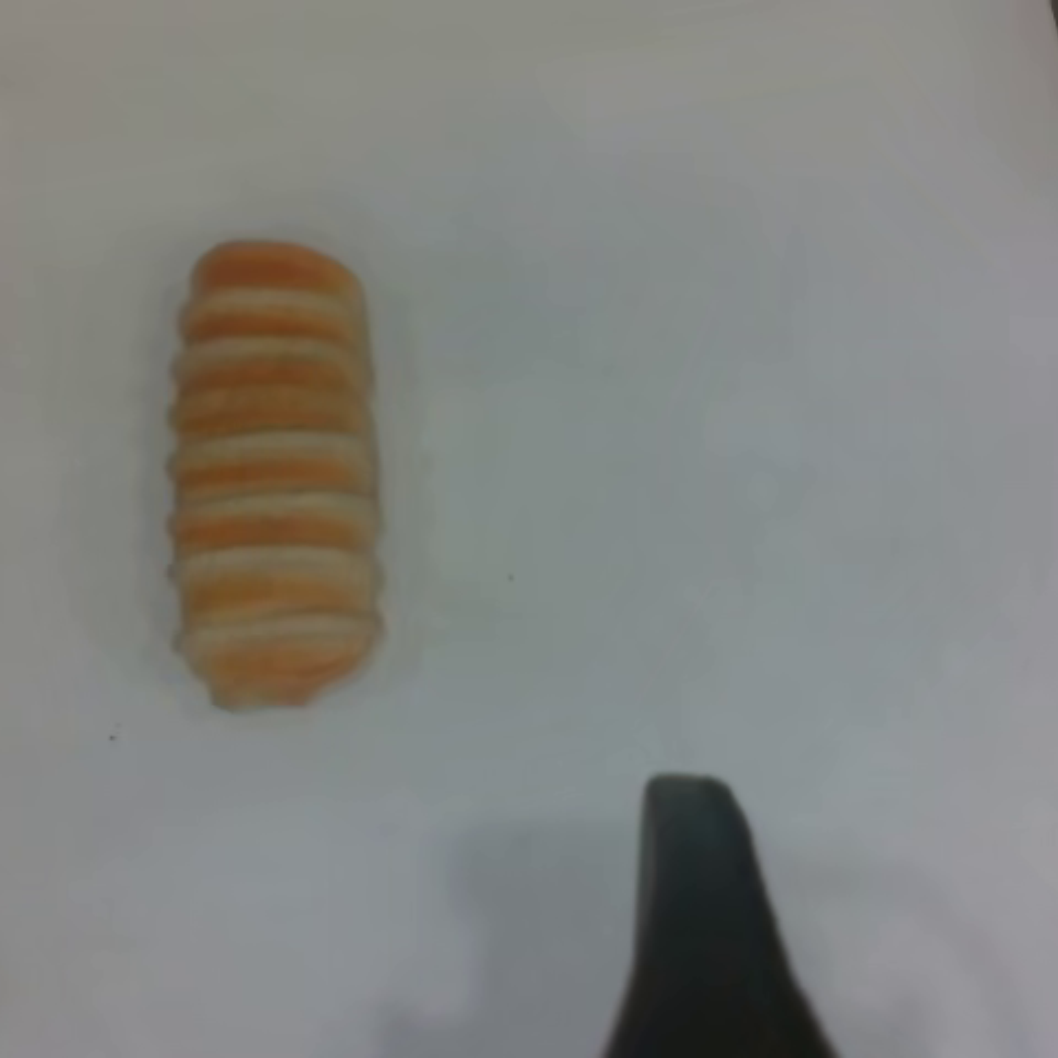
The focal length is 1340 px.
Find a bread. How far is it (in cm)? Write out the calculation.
Pixel: (276, 574)
Endpoints: (265, 244), (280, 704)
Size in the image = sqrt((280 - 265)**2 + (704 - 244)**2) = 460 px
Physical size ~ 14.3 cm
Distance from the camera = focal length * physical size / size in the image = 1340 * 14.3 / 460 = 41.7 cm
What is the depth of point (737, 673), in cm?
42.9
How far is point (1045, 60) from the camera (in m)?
0.498
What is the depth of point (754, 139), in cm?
48.2
